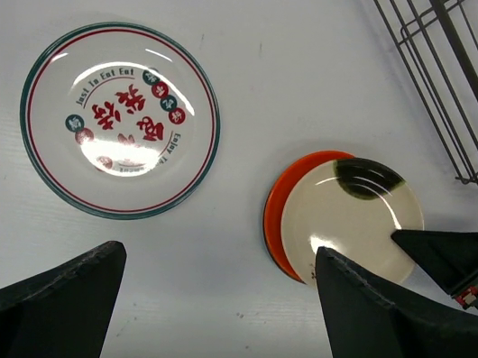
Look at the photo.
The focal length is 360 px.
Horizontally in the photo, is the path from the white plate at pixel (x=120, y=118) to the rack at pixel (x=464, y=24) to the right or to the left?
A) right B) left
A
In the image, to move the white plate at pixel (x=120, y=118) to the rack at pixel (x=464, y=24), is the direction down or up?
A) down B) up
B
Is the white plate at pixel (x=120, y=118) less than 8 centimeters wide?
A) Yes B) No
B
